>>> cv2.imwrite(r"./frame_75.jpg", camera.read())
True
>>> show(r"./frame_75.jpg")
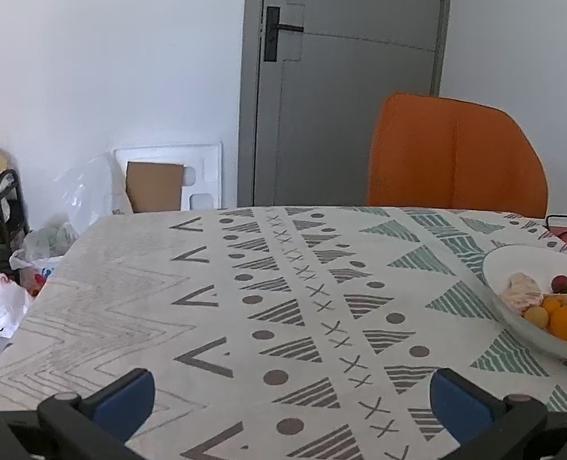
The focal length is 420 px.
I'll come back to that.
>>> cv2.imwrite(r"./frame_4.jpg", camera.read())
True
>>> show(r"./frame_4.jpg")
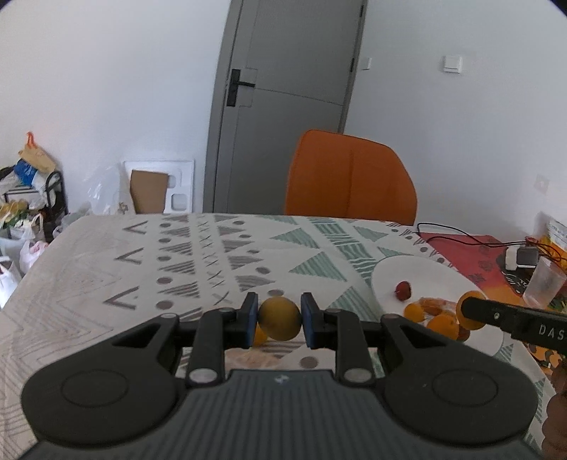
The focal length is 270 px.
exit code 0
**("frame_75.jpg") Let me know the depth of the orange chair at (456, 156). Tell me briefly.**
It's roughly 88 cm from the lens.

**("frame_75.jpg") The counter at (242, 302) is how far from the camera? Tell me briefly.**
About 37 cm from the camera.

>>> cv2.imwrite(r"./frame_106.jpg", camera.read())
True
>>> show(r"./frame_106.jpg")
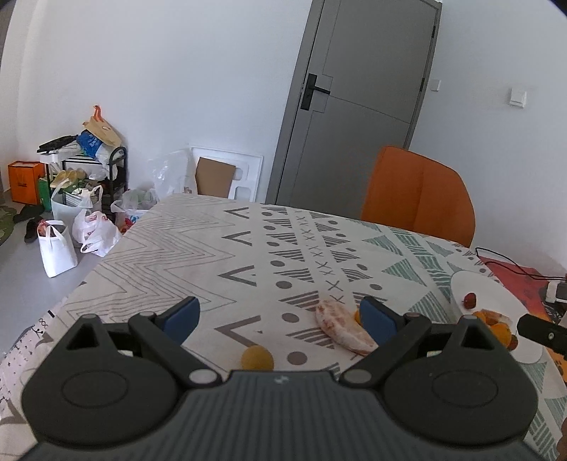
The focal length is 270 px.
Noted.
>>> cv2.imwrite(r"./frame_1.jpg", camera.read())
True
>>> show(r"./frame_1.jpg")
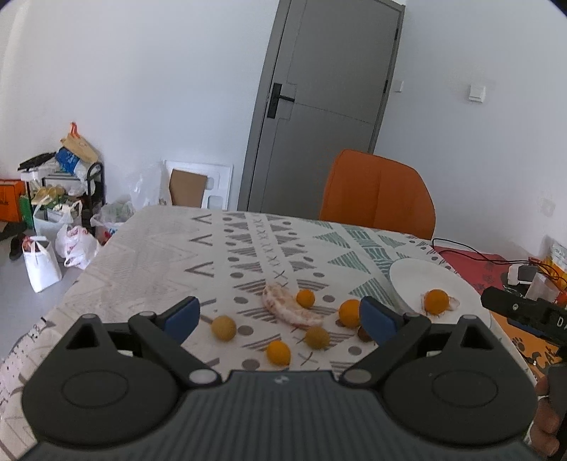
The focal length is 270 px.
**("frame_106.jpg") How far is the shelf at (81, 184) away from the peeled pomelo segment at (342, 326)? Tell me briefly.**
~166 cm

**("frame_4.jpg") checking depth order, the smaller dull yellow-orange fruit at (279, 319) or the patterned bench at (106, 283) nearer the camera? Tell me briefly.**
The smaller dull yellow-orange fruit is nearer.

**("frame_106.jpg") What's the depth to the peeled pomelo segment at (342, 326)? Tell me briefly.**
About 24 cm from the camera.

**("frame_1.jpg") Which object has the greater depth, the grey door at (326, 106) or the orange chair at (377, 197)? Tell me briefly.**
The grey door is farther.

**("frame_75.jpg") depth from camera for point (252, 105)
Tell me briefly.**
Maybe 165 cm.

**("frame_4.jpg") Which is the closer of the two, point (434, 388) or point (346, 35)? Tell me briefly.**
Point (434, 388) is nearer the lens.

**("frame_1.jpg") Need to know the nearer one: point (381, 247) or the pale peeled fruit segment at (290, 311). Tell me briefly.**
The pale peeled fruit segment at (290, 311) is nearer.

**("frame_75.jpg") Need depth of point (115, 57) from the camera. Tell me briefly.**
Maybe 148 cm.

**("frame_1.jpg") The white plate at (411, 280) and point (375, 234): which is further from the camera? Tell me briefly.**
Point (375, 234) is the more distant one.

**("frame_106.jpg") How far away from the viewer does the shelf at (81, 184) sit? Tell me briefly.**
About 123 cm.

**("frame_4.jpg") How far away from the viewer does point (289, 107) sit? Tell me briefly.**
Roughly 149 cm from the viewpoint.

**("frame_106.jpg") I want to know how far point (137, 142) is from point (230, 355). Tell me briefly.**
My estimate is 170 cm.

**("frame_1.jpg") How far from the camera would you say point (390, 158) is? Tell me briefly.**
It's 155 cm away.

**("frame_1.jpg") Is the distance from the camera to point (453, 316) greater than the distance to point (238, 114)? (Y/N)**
N

